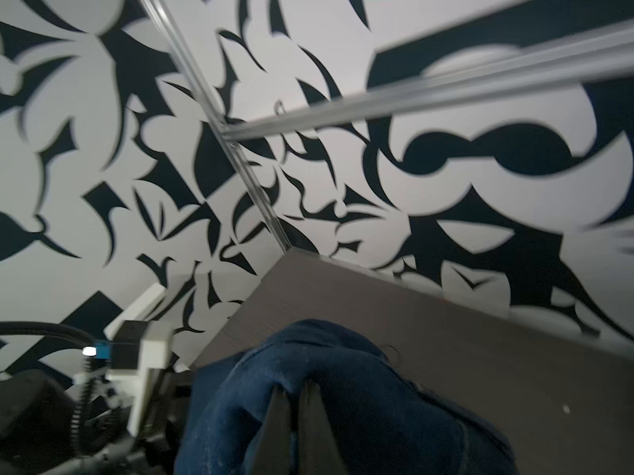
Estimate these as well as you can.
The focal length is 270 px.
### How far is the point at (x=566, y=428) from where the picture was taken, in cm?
39.1 cm

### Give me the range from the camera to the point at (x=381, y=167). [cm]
52.5 cm

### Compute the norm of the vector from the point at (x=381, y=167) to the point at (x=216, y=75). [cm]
44.1 cm

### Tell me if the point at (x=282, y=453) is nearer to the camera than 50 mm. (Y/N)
N

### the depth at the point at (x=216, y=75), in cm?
62.4 cm

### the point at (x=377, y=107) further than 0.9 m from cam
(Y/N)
N

